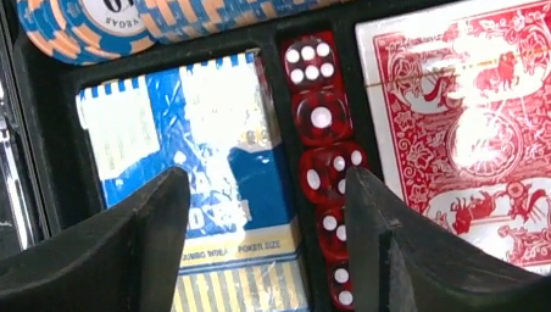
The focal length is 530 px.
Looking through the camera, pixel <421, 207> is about 16.9 centimetres away.
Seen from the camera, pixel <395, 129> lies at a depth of 16.7 centimetres.
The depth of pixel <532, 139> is 15.8 centimetres.
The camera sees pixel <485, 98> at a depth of 15.9 centimetres.
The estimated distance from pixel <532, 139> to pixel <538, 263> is 3.9 centimetres.
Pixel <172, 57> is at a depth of 17.8 centimetres.
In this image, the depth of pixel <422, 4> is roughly 15.9 centimetres.
